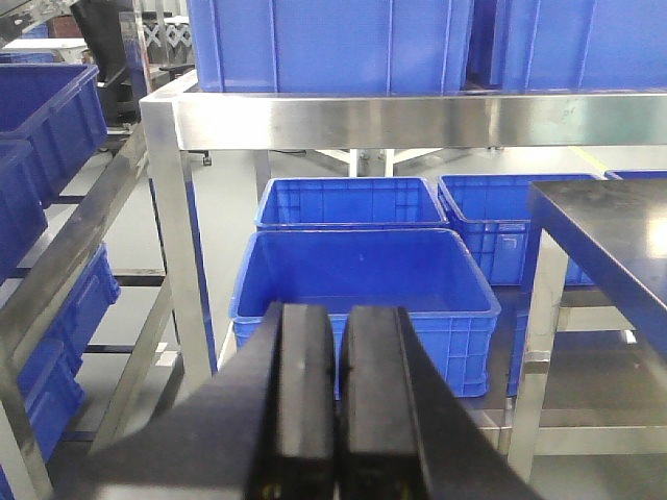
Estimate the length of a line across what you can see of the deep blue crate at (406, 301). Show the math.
Real size: about 44.1 cm
Edge pixels: (242, 264), (496, 322)
Size in the image = sqrt((496 - 242)^2 + (322 - 264)^2) = 261 px
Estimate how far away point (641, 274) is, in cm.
43.8
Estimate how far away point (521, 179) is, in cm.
129.7
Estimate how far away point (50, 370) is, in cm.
97.5
